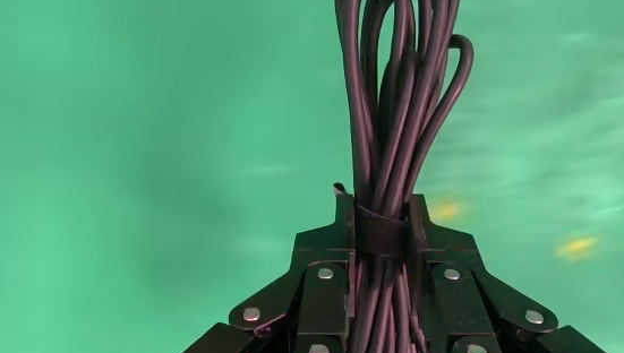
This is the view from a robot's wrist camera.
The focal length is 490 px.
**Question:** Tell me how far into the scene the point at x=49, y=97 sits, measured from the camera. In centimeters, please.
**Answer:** That's 28.2 centimeters.

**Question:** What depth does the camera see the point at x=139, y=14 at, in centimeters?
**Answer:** Around 26.1 centimeters.

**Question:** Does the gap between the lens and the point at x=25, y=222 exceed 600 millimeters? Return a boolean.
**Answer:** false

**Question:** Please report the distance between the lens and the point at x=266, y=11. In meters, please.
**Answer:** Close to 0.247 meters.

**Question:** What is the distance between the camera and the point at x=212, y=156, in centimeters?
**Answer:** The point at x=212, y=156 sits about 26.9 centimeters away.

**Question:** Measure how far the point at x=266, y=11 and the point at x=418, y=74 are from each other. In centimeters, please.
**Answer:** That's roughly 12.5 centimeters.

